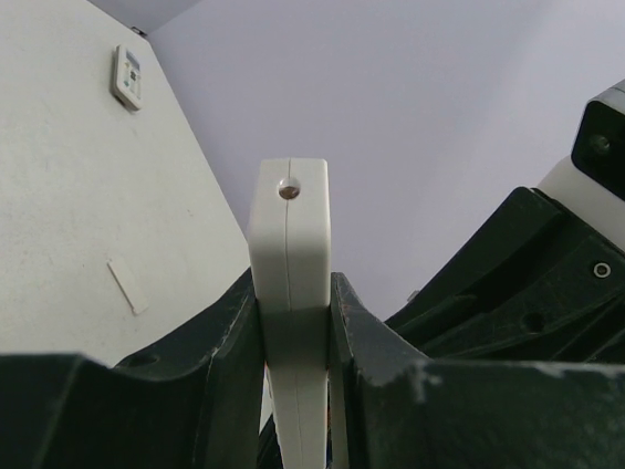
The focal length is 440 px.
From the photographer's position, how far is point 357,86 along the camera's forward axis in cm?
82.9

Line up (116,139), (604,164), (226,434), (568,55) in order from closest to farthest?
(226,434) → (604,164) → (116,139) → (568,55)

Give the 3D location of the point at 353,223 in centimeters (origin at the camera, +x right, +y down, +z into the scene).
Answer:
(7.9, -2.1, 84.6)

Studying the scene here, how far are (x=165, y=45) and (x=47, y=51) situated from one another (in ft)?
1.38

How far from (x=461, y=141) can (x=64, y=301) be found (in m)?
0.69

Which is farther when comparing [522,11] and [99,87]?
[522,11]

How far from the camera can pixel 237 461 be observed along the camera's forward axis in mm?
91

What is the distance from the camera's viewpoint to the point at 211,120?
2.902 feet

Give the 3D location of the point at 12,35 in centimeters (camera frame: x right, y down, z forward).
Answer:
(-32.7, -21.6, 46.5)

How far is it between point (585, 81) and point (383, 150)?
0.37m

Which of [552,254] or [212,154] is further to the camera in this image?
[212,154]

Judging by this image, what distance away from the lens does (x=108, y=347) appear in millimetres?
389

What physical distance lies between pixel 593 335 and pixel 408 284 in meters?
0.67

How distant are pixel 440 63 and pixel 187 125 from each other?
0.50m

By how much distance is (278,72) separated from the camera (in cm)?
85.5

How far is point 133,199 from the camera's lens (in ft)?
1.77

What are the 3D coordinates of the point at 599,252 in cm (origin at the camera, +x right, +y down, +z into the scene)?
(11.1, 0.7, 16.7)

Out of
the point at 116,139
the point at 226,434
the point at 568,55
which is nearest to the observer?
the point at 226,434

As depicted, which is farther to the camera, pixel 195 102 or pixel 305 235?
pixel 195 102

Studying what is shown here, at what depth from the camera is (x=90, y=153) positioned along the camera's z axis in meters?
0.50

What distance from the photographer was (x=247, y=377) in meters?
0.10

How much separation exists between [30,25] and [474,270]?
1.892 feet

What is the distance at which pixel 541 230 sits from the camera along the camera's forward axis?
0.586ft
